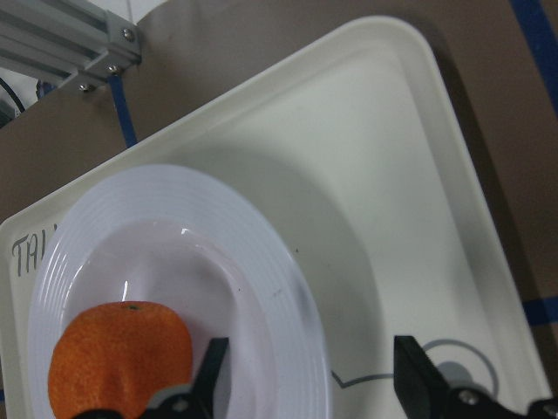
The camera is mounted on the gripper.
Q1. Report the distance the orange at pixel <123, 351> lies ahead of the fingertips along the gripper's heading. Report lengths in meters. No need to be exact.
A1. ~0.04 meters

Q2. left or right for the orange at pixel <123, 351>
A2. left

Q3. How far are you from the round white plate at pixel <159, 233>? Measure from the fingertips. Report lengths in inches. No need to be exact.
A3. ~5 inches

